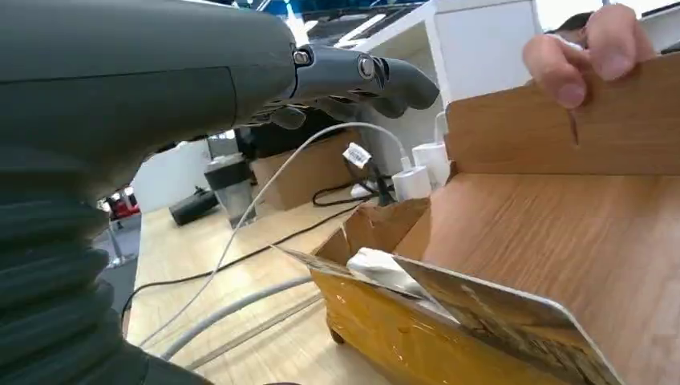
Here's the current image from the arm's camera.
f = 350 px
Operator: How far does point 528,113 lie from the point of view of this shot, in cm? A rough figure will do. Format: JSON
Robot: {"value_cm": 25}
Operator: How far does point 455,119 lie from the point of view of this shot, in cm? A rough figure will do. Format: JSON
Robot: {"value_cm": 31}
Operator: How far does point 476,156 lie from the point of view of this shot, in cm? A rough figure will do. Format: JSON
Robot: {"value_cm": 31}
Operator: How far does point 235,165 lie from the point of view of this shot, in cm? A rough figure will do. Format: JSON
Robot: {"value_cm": 77}
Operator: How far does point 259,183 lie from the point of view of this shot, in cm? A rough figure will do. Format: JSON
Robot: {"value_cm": 83}
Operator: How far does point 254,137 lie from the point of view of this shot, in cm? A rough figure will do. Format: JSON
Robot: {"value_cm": 80}
